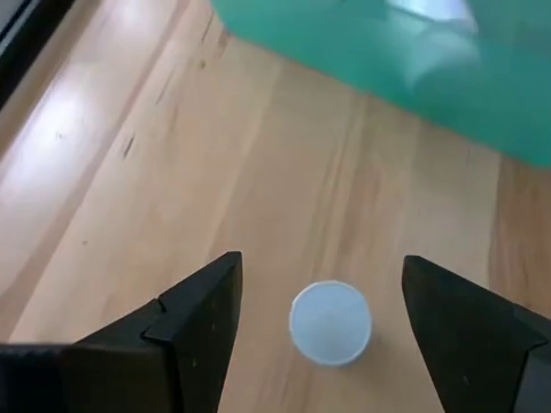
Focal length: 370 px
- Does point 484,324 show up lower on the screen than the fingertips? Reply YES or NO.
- YES
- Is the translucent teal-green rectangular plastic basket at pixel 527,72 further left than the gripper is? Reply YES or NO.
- NO
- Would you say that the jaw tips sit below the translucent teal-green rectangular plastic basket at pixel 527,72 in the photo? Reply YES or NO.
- YES
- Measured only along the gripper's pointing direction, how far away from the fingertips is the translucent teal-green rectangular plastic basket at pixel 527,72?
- 64 mm
